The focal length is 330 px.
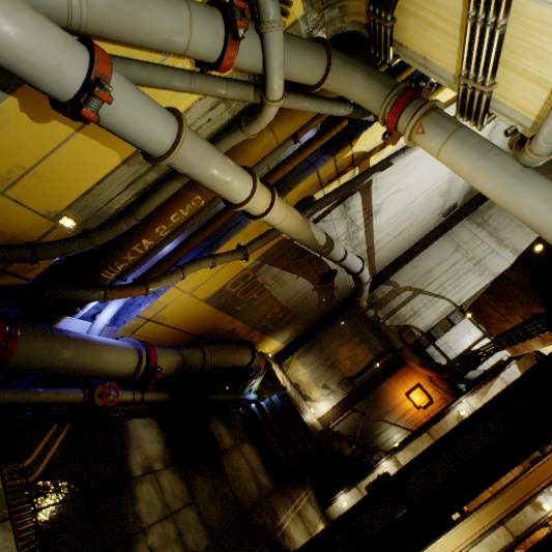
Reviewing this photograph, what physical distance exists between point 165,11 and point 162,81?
0.78 m

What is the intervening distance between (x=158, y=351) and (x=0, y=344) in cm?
333

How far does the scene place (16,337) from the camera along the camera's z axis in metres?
4.39

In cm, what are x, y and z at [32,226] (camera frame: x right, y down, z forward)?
(-331, -67, 458)

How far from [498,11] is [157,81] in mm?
3421

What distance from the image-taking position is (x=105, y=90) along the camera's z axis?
2638 millimetres

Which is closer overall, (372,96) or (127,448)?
(372,96)

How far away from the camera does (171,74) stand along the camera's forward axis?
3.82 meters

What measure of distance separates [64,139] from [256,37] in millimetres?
2538

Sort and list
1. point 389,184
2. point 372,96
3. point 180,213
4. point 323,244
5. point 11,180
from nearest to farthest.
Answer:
point 11,180 < point 372,96 < point 180,213 < point 323,244 < point 389,184

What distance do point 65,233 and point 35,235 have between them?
363 mm

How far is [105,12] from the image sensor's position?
283 centimetres

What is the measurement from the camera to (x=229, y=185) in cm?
438

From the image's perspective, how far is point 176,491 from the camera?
6048 millimetres

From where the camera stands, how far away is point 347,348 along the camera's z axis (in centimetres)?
1508

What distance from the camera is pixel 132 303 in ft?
24.6

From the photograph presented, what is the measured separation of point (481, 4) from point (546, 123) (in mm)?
1261

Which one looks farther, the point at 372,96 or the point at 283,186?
the point at 283,186

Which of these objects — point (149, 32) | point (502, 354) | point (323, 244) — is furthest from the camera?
point (502, 354)

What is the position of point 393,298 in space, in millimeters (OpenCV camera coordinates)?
(5411, 1065, 15221)

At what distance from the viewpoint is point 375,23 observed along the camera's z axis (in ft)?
14.5

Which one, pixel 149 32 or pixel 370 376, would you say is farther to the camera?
pixel 370 376

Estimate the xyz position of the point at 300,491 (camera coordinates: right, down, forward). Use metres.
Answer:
(0.82, 7.10, 10.78)
